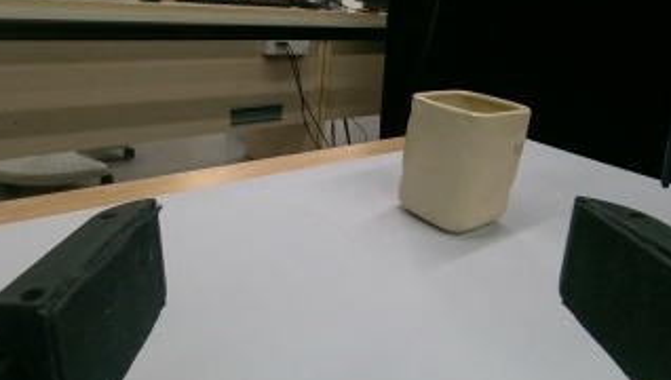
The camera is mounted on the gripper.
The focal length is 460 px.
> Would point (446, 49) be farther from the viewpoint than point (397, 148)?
Yes.
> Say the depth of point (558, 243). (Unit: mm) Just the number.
405
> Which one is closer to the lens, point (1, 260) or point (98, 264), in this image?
point (98, 264)
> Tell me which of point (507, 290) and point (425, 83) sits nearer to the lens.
point (507, 290)
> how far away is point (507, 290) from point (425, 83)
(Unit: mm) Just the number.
1328
